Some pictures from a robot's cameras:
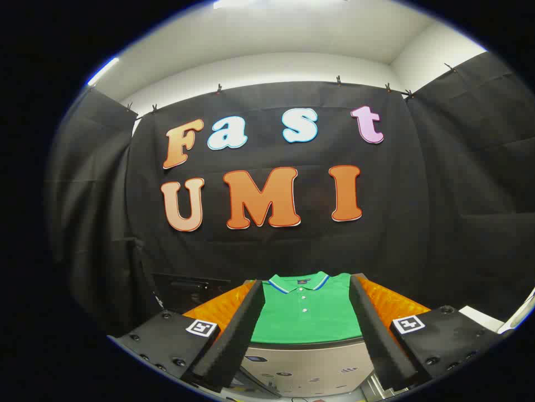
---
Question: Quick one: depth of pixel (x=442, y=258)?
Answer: 620 millimeters.

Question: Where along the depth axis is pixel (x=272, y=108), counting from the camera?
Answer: 974 millimeters.

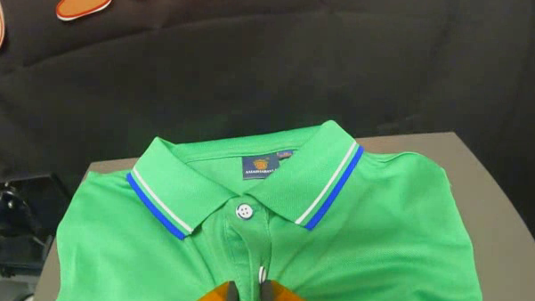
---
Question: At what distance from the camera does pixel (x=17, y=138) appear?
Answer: 573 millimeters.

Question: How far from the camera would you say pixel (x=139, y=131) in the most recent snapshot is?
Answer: 630 millimeters.

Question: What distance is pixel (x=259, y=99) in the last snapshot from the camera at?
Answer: 624 millimeters.

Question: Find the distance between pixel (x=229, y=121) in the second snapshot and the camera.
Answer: 650 millimeters.

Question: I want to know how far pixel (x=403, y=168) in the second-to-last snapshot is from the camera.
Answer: 812 millimeters.

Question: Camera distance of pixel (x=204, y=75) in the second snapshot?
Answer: 571 millimeters.

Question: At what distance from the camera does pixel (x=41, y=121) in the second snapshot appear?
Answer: 561 millimeters.

